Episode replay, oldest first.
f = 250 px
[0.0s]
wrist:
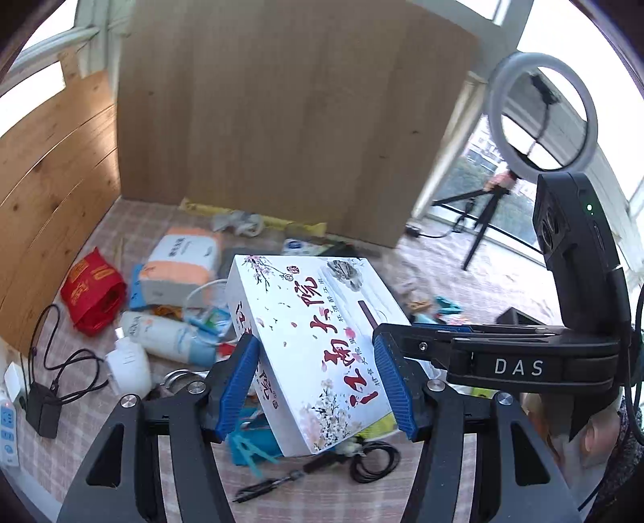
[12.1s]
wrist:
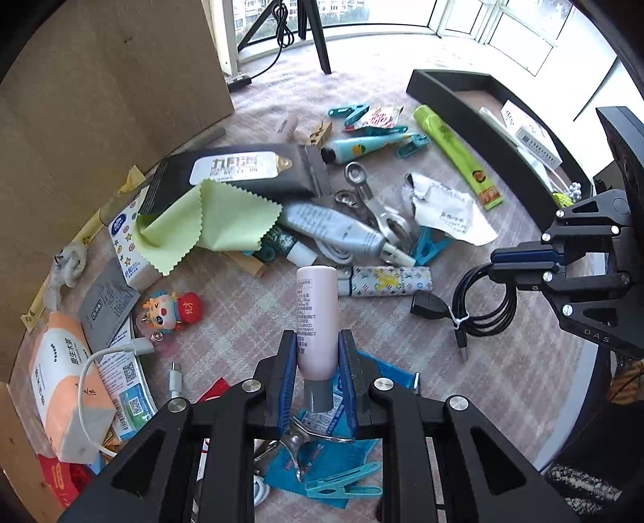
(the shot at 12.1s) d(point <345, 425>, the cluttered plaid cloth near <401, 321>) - 8.8 cm
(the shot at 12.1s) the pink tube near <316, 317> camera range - 11.1 cm
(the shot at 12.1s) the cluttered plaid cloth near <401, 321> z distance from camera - 18.0 cm
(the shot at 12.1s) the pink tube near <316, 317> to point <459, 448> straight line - 8.0 cm
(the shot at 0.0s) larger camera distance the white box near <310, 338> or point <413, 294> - point <413, 294>
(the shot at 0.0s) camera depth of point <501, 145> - 28.1 cm
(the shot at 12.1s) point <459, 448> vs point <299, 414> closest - point <459, 448>
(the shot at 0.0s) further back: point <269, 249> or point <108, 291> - point <269, 249>
